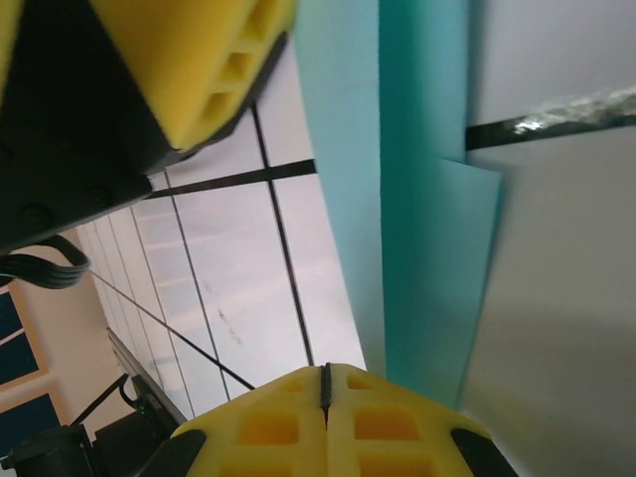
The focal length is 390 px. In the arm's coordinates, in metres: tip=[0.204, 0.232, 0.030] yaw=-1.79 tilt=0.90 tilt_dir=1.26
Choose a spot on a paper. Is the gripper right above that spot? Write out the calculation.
Paper: pixel (427, 219)
Spot straight below the gripper: (360, 367)
Offset right in the picture ≈ 0.015 m
Offset up in the picture ≈ 0.043 m
Picture right, in the arm's axes = (cos(yaw), sin(yaw)) = (cos(-1.79), sin(-1.79)) = (-0.217, -0.976)
Picture up, in the arm's axes = (-sin(yaw), cos(yaw)) = (0.976, -0.217)
Move = offset right · picture right + offset up · picture up = 0.015 · (-0.217, -0.976) + 0.043 · (0.976, -0.217) = (0.039, -0.024) m
Goal = tip + move = (0.204, 0.232) + (0.039, -0.024) = (0.243, 0.208) m
Distance to move = √(0.039² + (-0.024)²) = 0.046 m
Lined up (within 0.02 m)? 0.046 ≥ 0.02, so no
